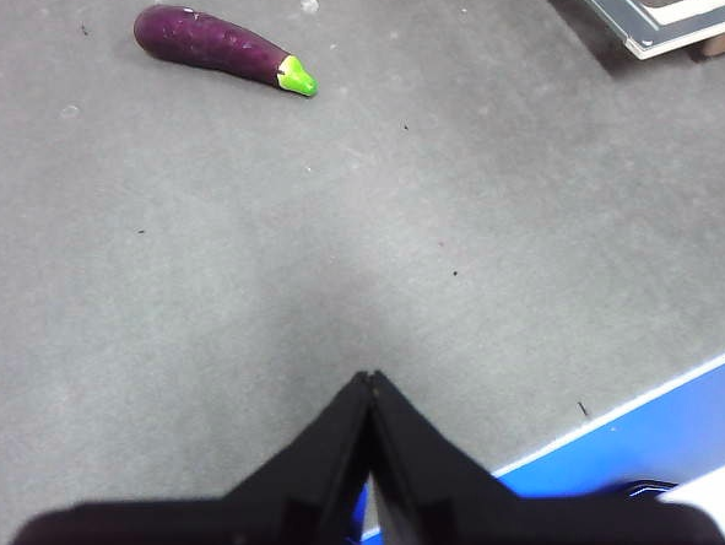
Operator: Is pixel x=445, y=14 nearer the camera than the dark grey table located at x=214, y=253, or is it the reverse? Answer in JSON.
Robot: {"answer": "dark grey table located at x=214, y=253"}
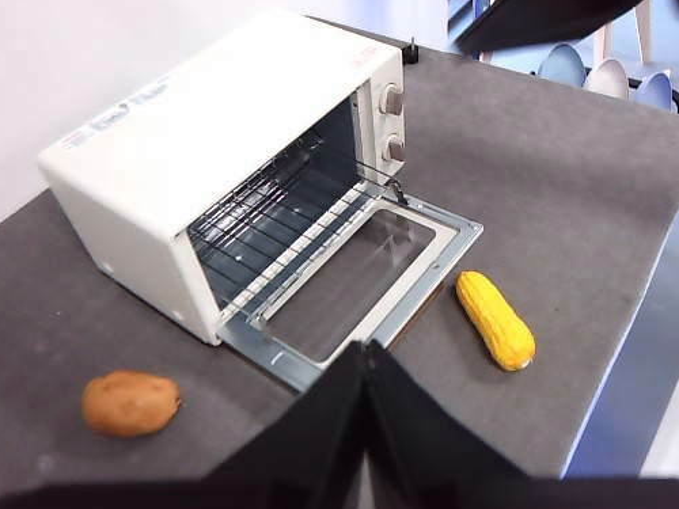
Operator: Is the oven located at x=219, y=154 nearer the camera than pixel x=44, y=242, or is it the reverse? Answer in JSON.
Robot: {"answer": "oven located at x=219, y=154"}
